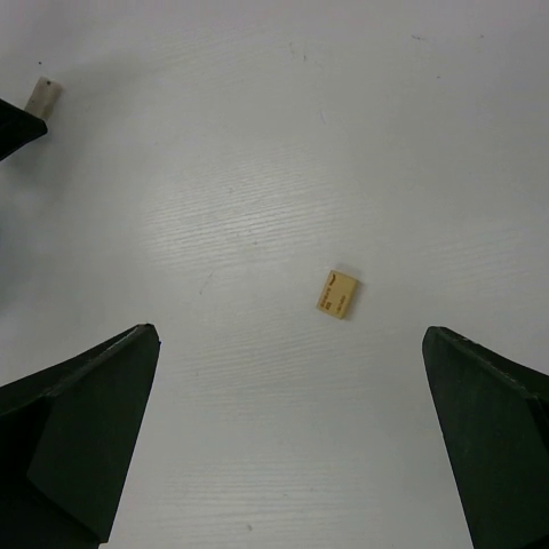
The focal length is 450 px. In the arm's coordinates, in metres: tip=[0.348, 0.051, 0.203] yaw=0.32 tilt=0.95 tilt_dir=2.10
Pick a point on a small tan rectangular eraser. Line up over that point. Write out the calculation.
Small tan rectangular eraser: pixel (339, 293)
Going straight down, the gripper lands at: (367, 316)
Error right in the image ≈ -0.020 m
Error up in the image ≈ 0.017 m
Image right, in the arm's axes = (cos(yaw), sin(yaw)) = (cos(0.32), sin(0.32)) = (0.949, 0.315)
Image up, in the arm's axes = (-sin(yaw), cos(yaw)) = (-0.315, 0.949)
Move = error right · image right + error up · image up = -0.020 · (0.949, 0.315) + 0.017 · (-0.315, 0.949) = (-0.024, 0.010) m
Goal = tip + move = (0.348, 0.051) + (-0.024, 0.010) = (0.324, 0.061) m
Length of the move = √((-0.024)² + 0.010²) = 0.026 m
Already lined up (within 0.02 m)? 0.026 ≥ 0.02, so no
